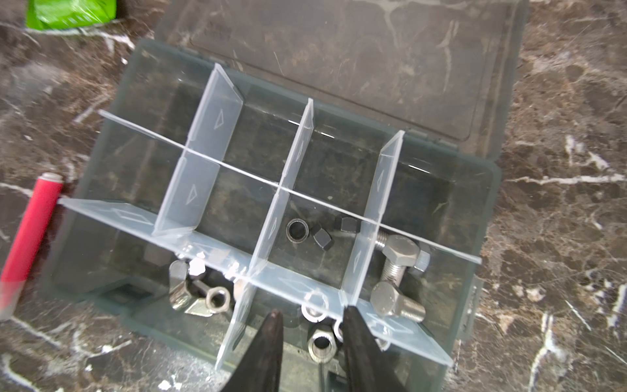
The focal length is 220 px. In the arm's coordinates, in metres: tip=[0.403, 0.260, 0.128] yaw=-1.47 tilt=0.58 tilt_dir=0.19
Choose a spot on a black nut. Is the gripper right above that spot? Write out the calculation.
Black nut: pixel (323, 238)
Going straight down, the gripper lands at: (318, 266)
Gap right in the image ≈ 0.005 m
Gap up in the image ≈ 0.025 m
Image right, in the arm's axes = (cos(yaw), sin(yaw)) = (cos(-1.47), sin(-1.47)) = (0.101, -0.995)
Image up, in the arm's axes = (-sin(yaw), cos(yaw)) = (0.995, 0.101)
Move = gap right · image right + gap up · image up = 0.005 · (0.101, -0.995) + 0.025 · (0.995, 0.101) = (0.025, -0.002) m
Goal = tip + move = (0.403, 0.260) + (0.025, -0.002) = (0.428, 0.258) m
Distance to move = √(0.025² + (-0.002)²) = 0.025 m
Lined up (within 0.02 m)? 0.025 ≥ 0.02, so no
